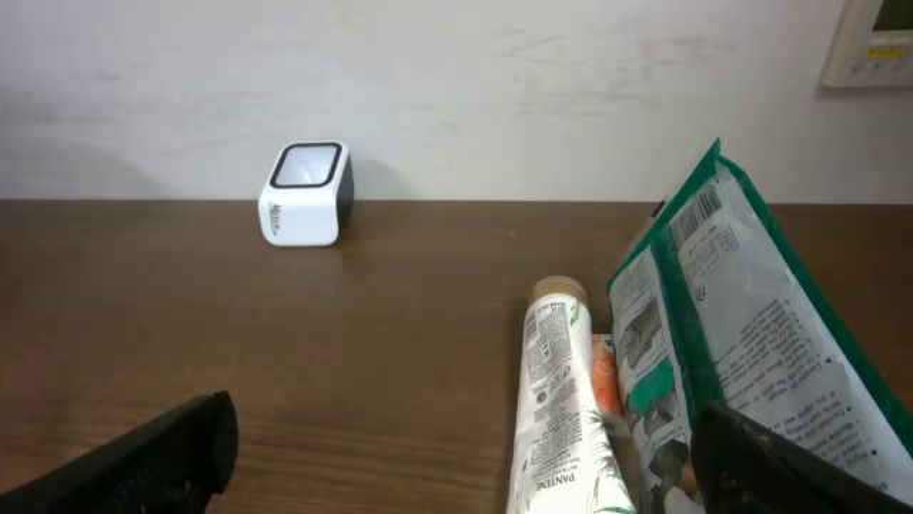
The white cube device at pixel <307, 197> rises 8.5 centimetres from the tabletop.
